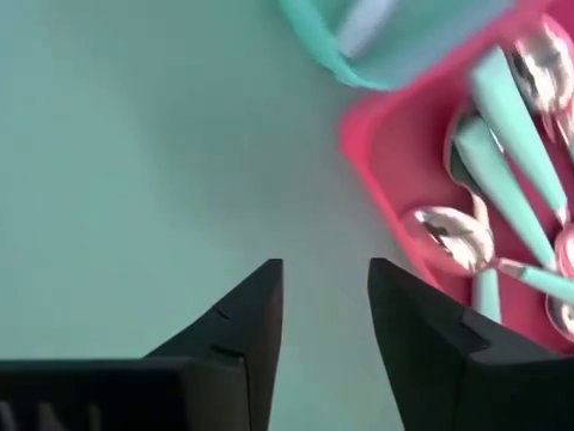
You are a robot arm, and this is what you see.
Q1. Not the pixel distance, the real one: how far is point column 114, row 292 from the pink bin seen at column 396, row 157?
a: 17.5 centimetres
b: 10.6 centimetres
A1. a: 17.5 centimetres

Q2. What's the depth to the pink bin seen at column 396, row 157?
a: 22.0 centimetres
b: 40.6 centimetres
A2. a: 22.0 centimetres

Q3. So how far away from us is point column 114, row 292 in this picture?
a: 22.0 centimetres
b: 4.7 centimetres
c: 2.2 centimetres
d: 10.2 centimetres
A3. a: 22.0 centimetres

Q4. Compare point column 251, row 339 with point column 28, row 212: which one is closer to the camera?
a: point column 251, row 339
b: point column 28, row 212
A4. a: point column 251, row 339

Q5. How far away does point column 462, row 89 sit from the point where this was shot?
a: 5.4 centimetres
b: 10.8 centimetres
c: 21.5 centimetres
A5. c: 21.5 centimetres

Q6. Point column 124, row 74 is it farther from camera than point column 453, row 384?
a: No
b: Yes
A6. b: Yes

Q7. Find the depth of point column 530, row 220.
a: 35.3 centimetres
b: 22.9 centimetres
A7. b: 22.9 centimetres

